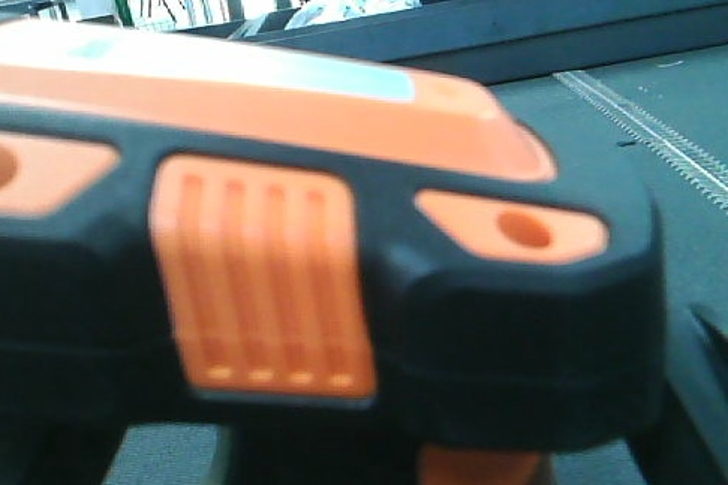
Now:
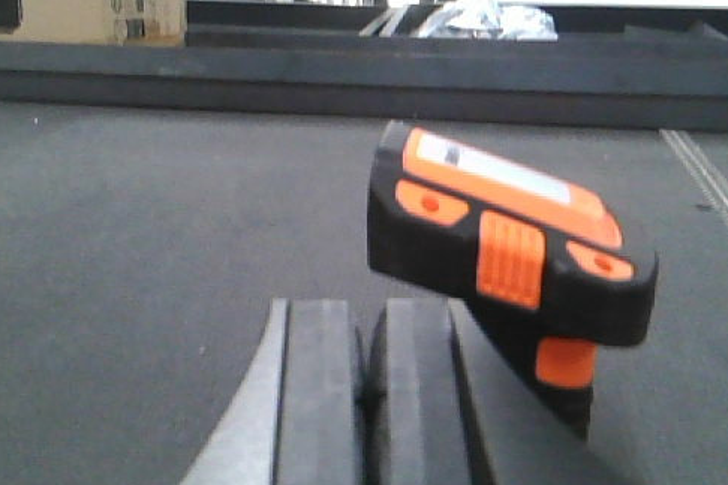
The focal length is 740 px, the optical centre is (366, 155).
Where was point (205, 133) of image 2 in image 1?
hidden
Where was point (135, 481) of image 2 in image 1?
out of view
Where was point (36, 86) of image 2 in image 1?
out of view
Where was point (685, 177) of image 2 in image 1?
[596, 116]
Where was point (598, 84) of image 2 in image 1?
[474, 35]
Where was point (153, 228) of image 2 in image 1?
out of view
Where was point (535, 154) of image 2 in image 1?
hidden
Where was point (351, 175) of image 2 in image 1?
hidden
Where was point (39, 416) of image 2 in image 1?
out of view
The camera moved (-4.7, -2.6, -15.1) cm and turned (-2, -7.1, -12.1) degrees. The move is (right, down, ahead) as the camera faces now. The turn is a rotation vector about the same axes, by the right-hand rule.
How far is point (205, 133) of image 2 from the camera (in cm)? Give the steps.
Same point in image 1: hidden, so can't triangulate
Depth ≈ 85.2 cm
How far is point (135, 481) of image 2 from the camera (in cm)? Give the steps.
Same point in image 1: out of view, so can't triangulate
Depth ≈ 36.5 cm
